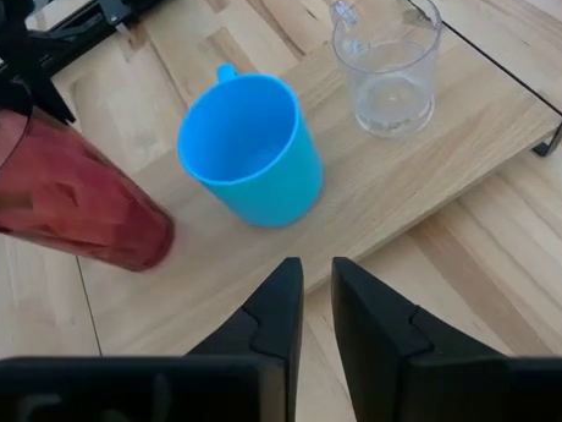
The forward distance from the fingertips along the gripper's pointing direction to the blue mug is 23.7 centimeters.
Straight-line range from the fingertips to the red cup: 19.9 centimeters.
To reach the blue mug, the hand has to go left.
